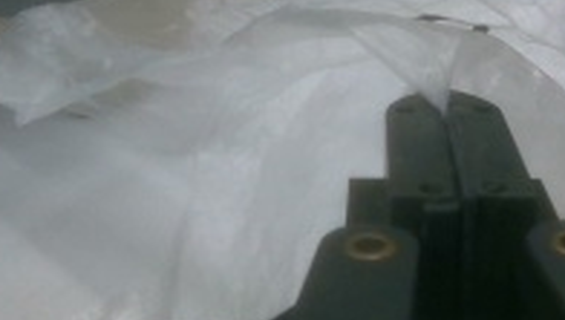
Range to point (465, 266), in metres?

It's 0.08 m away.

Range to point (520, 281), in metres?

It's 0.07 m away.

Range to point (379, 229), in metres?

It's 0.07 m away.

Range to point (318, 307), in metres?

It's 0.06 m away.

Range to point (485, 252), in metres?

It's 0.08 m away.

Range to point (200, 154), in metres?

It's 0.33 m away.

